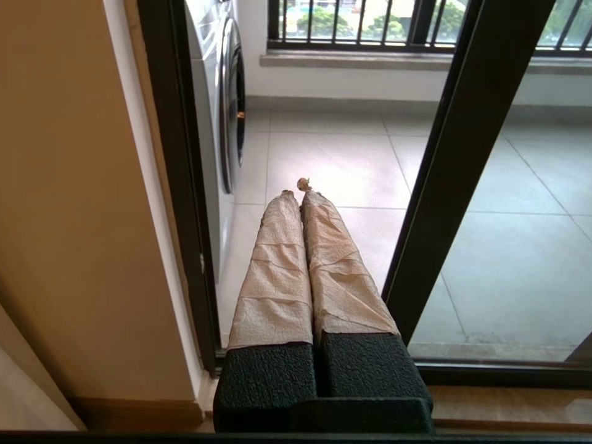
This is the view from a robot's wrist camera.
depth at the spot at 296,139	189 cm
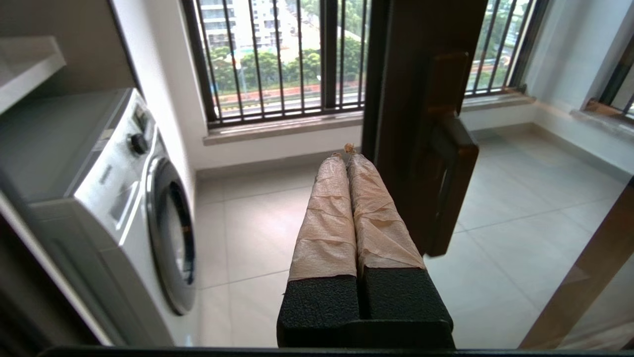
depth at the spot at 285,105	204 cm
